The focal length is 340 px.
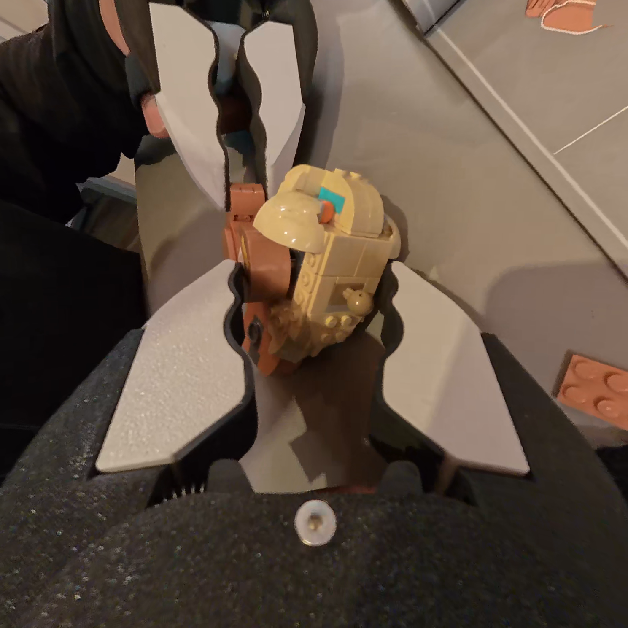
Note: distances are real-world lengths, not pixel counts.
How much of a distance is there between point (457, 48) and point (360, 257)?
11.1 cm

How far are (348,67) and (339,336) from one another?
166 millimetres

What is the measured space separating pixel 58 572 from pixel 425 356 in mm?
76

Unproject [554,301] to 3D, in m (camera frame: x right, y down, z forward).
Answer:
(0.084, -0.005, 0.118)

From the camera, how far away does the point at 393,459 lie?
77 mm

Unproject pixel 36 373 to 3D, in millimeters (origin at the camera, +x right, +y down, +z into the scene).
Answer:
(-186, 39, 233)

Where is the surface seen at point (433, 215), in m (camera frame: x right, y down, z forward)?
(0.054, -0.045, 0.149)

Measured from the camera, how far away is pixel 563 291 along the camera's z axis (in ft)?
0.38

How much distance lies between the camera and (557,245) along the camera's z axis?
0.388 ft

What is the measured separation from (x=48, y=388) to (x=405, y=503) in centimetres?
26.7

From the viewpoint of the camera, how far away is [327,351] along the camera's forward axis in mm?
178

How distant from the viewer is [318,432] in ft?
0.58

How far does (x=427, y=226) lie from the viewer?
15.1cm

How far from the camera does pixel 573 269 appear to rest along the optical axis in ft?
0.38

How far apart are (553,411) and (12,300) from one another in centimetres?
30.9

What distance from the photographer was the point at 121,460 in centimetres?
6.3

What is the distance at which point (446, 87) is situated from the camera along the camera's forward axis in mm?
152

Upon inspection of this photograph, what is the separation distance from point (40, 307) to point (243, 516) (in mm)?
276
